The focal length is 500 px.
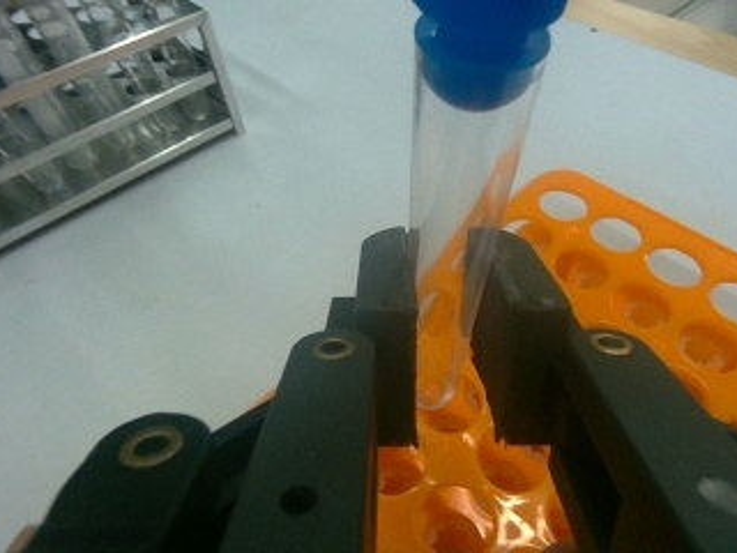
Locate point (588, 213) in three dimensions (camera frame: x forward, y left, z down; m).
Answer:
(0.180, -0.082, -0.024)

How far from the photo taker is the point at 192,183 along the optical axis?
286 millimetres

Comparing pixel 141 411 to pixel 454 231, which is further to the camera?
pixel 141 411

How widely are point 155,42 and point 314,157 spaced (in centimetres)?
9.5

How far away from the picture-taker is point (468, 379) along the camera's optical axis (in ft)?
0.467

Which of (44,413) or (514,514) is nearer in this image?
(514,514)

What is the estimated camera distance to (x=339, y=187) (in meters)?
0.274

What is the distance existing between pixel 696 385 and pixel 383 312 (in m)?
0.112

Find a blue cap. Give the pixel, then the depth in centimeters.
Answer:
(482, 40), 4.7 centimeters

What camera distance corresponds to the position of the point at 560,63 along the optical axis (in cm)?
33.6

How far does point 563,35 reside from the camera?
1.182ft

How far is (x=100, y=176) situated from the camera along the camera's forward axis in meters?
0.275

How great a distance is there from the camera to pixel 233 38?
1.285ft

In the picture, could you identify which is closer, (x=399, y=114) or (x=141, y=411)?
(x=141, y=411)

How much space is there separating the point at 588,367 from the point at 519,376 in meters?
0.014

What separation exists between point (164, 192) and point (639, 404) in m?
0.273

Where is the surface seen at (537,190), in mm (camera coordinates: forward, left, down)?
(189, -66, -33)

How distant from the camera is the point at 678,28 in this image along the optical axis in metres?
0.391

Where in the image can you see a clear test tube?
[466,197]
